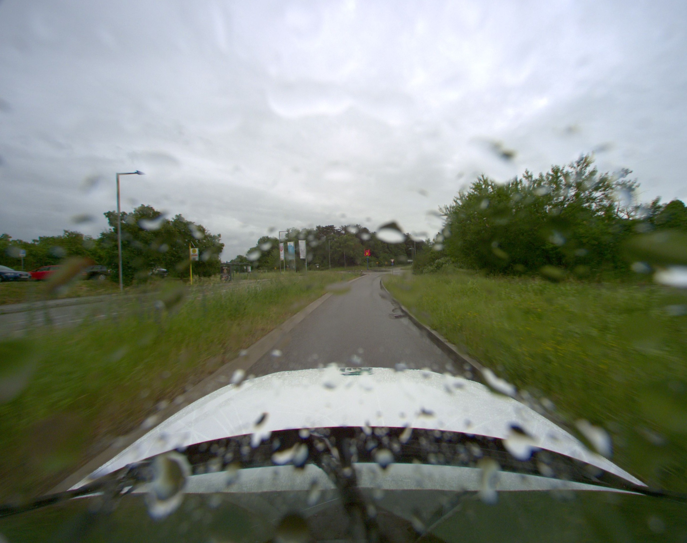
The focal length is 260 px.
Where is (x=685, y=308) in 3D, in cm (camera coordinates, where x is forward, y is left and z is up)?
(380, -499, -56)

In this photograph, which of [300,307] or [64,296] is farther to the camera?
[64,296]

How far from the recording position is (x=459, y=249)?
18.0 meters

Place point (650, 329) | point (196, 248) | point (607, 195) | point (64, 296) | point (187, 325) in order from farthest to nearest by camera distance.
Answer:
point (196, 248) > point (64, 296) > point (607, 195) > point (187, 325) > point (650, 329)

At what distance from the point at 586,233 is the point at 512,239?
15.4 feet

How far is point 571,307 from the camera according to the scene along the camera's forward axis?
15.8ft

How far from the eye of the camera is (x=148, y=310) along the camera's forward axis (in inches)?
212

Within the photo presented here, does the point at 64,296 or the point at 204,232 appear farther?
the point at 204,232

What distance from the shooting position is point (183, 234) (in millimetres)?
26709

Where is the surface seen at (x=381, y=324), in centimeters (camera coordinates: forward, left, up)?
(723, -93, -151)

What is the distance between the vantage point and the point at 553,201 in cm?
1353

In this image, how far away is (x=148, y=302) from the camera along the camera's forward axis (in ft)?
17.6

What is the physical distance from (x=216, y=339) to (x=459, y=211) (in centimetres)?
1734

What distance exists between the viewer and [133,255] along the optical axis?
63.4 ft

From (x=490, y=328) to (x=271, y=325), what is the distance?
4.73m

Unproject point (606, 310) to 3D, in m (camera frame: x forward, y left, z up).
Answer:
(4.42, -4.44, -0.68)

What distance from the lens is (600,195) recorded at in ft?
38.2

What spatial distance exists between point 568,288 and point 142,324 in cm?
909

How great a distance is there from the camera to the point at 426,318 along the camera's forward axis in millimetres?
7120

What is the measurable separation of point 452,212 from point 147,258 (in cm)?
2381

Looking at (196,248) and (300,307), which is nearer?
(300,307)

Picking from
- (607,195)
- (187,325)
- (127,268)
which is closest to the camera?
(187,325)

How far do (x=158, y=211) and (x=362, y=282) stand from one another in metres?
20.6
